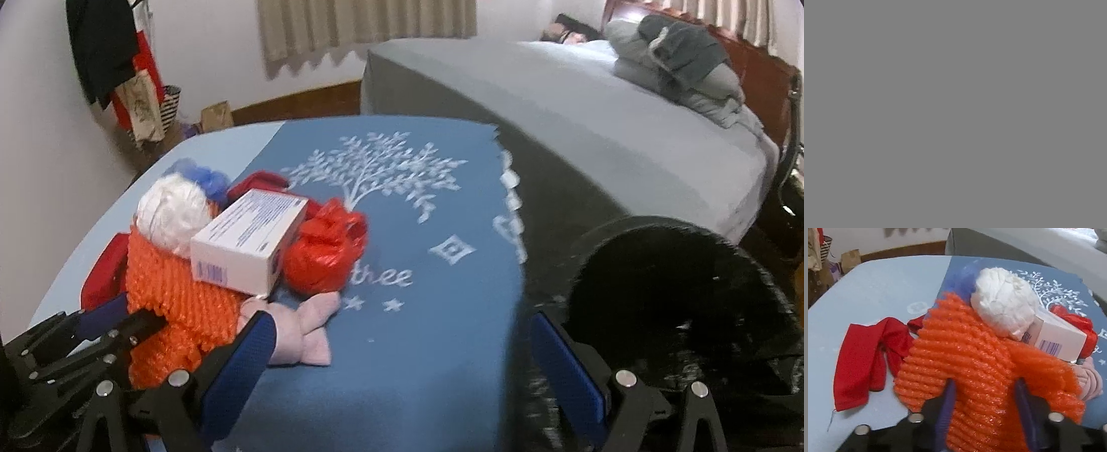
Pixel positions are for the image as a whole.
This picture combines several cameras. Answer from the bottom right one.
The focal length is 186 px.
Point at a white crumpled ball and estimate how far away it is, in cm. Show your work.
Position in the image: (1006, 304)
Endpoints: (975, 284), (1033, 320)
Span in pixels = sqrt((1033 - 975)**2 + (320 - 284)**2) = 68 px
Real span ~ 4.7 cm
Distance from the camera = focal length * real span / span in pixels = 186 * 4.7 / 68 = 12.9 cm
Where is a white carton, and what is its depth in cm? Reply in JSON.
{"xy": [1058, 337], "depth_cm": 13.7}
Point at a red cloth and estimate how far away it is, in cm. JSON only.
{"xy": [864, 358], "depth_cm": 14.3}
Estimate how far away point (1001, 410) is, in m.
0.109
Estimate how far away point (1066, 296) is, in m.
0.334
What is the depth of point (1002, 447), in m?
0.100
